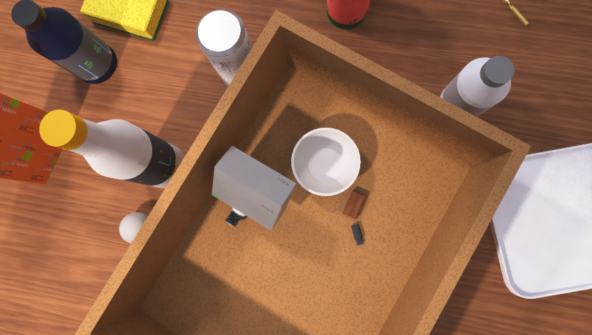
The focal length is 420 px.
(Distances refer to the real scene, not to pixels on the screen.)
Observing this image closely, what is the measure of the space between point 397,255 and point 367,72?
23.4cm

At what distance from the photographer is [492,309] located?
516mm

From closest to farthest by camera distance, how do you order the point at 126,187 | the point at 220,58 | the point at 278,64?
the point at 220,58
the point at 278,64
the point at 126,187

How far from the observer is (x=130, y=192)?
559mm

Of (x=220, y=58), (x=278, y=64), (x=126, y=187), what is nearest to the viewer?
(x=220, y=58)

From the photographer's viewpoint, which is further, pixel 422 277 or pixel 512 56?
pixel 512 56

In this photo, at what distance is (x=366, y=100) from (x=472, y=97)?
0.122 meters

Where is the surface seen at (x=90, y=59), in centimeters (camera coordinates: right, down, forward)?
(-25.8, -13.6, 52.6)

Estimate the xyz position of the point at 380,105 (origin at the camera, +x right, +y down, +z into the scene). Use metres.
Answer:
(0.103, -0.076, 0.514)

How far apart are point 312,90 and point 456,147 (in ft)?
0.648

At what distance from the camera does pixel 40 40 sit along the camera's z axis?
0.467 meters

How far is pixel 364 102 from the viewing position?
21.16 inches

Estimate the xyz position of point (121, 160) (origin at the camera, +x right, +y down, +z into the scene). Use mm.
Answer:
(-168, -7, 403)

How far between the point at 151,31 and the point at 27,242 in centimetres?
32.9

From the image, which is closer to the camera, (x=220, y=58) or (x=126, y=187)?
(x=220, y=58)

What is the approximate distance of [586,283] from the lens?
51.0cm

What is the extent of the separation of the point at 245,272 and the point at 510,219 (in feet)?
1.119

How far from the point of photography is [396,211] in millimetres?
534

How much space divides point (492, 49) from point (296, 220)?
0.345 metres

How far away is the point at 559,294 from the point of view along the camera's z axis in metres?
0.513

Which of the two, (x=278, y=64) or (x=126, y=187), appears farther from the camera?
(x=126, y=187)

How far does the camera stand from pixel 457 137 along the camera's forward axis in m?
0.471

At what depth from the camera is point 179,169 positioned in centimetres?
43.7
